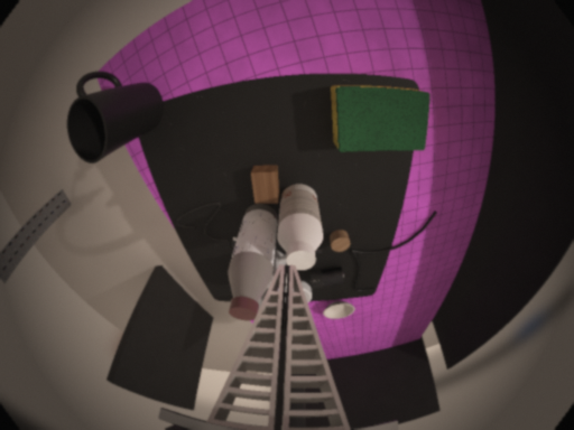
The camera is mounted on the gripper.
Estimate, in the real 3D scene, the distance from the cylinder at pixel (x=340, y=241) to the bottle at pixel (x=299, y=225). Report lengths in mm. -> About 129 mm.
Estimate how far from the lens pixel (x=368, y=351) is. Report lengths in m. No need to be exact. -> About 0.74 m.
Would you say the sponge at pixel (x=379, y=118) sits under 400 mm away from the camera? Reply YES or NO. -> YES.
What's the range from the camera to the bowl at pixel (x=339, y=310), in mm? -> About 493 mm.
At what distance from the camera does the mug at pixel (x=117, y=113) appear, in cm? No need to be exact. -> About 15 cm.
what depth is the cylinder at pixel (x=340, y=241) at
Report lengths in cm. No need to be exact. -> About 33 cm.
